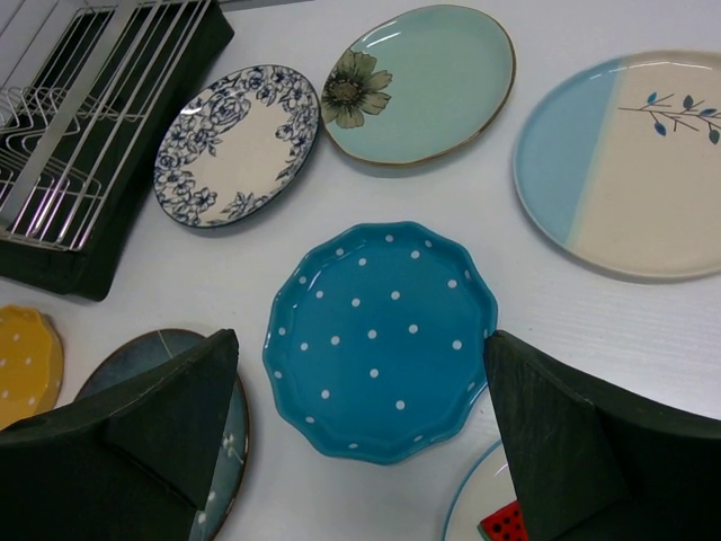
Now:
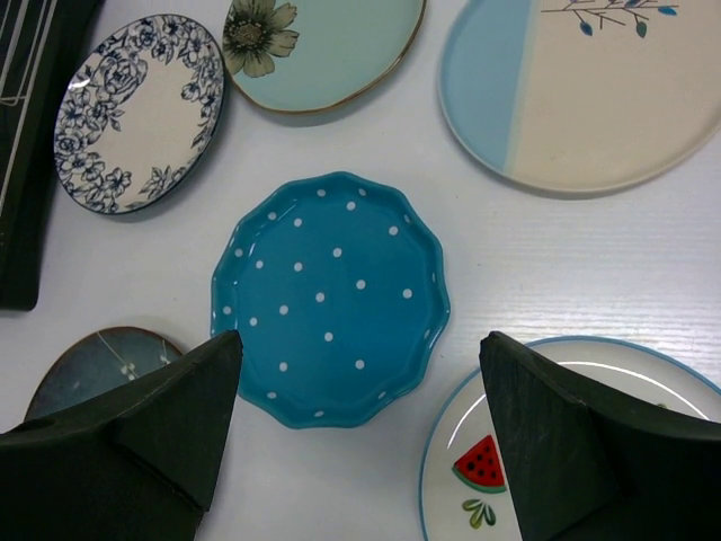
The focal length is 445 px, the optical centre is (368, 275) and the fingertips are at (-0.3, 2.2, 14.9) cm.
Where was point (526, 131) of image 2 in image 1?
[592, 211]
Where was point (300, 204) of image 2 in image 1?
[368, 245]
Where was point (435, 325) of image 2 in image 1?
[479, 380]
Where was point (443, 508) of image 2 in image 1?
out of view
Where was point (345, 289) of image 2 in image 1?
[397, 330]
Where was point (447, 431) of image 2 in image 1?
[476, 487]
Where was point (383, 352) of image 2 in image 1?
[425, 397]
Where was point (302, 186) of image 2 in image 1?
[373, 229]
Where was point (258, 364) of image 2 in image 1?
[301, 388]
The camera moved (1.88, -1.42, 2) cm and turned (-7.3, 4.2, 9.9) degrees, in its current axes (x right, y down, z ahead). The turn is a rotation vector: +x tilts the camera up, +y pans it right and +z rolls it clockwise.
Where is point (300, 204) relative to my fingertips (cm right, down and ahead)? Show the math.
Match in image 1: (368, 245)
Lens distortion: small
Without the rotation = (368, 245) rotated by (7.3, -4.2, -9.9) degrees = (325, 191)
Shift in x = 325 - 300 = 25 px
Pixels from centre = 325 - 368 = -43 px
Depth = (focal length · move right - pixels from centre · move ahead) / shift = (445 · 1.88 - (-43) · 2) / 25 = (836.6 - (-86)) / 25 = 922.6 / 25 = 36.9 cm
Right of the camera = (x - centre x) · depth / focal length = (300 - 368) · 36.9 / 445 = -5.6 cm
Down from the camera = (y - centre y) · depth / focal length = (204 - 275) · 36.9 / 445 = -5.9 cm
From the fingertips = (right, down, depth) - fingertips = (-5.6, -5.9, 36.9) - (-0.3, 2.2, 14.9) = (-5.3, -8.1, 22.0) cm
If I closed now, would that point be between the fingertips? no
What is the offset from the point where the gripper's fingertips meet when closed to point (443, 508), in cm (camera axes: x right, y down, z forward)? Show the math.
Match in image 1: out of view, so can't triangulate
Depth by eye ≈ 29.5 cm
Right of the camera ≈ 5.0 cm
Down from the camera ≈ 15.6 cm
From the fingertips = (right, down, depth) - fingertips = (5.0, 15.6, 29.5) - (-0.3, 2.2, 14.9) = (5.3, 13.4, 14.6) cm
If I closed now, would that point be between the fingertips? no
